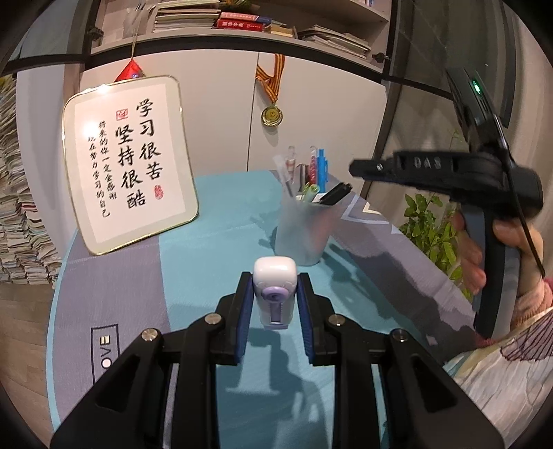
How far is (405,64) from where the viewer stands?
556mm

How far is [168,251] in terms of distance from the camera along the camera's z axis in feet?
0.840

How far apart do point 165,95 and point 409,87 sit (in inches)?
34.56

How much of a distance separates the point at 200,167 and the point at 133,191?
0.382 metres

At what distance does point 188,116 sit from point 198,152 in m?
0.116

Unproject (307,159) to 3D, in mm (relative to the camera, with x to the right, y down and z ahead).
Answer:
(106, -233, 719)

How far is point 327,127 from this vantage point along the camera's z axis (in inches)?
26.22

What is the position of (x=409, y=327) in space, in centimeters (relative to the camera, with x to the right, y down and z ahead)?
(16.3, 12.6, 20.1)

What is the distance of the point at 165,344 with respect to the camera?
0.064 metres

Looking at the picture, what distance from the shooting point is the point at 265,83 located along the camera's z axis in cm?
49.7

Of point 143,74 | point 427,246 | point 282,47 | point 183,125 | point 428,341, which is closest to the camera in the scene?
point 428,341

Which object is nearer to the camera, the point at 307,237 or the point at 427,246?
the point at 307,237

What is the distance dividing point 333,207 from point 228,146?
0.480 metres

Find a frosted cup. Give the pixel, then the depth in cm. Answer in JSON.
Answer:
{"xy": [301, 238], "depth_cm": 24.3}

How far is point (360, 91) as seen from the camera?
61.0cm

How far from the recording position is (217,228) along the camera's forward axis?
309 millimetres

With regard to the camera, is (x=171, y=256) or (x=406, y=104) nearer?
(x=171, y=256)

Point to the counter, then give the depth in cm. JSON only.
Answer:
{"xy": [207, 249], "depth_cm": 27.3}

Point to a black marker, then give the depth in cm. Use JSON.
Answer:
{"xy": [334, 193], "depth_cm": 20.5}

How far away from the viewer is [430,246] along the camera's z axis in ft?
1.796
